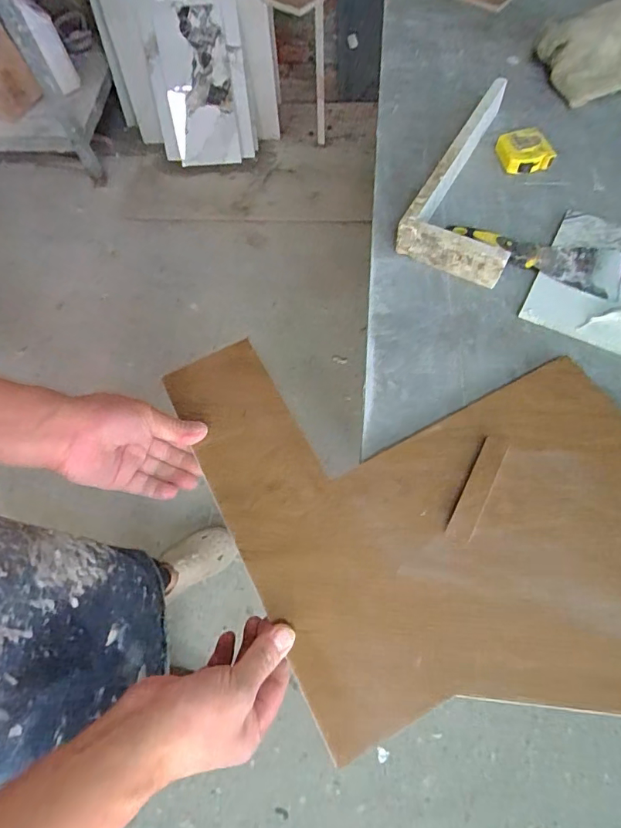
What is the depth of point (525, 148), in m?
0.580
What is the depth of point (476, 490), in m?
0.409
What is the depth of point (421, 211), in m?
0.536
